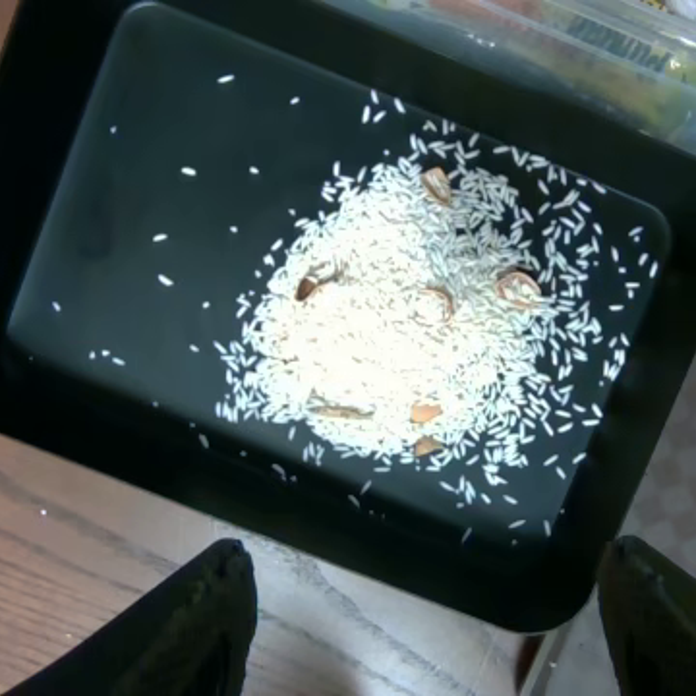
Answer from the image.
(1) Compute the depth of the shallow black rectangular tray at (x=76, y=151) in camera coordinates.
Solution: 10.2 inches
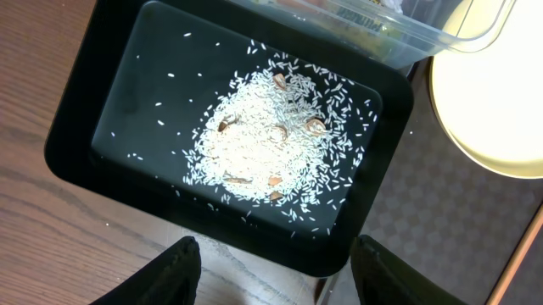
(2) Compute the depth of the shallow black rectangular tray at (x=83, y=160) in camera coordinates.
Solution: 10.2 inches
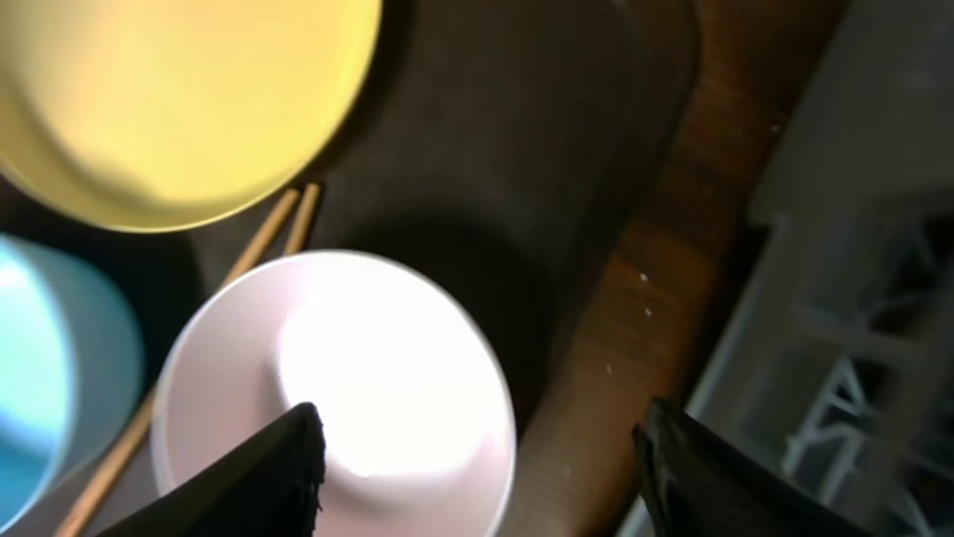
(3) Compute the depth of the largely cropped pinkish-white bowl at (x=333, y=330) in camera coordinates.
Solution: 7.5 inches
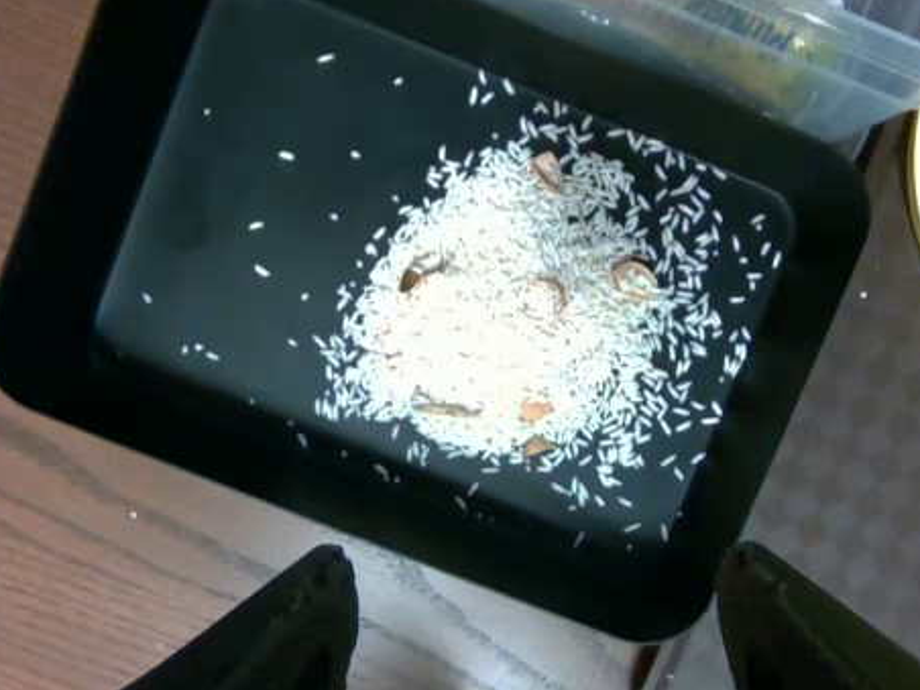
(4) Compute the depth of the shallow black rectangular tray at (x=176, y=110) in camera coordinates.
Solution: 10.2 inches
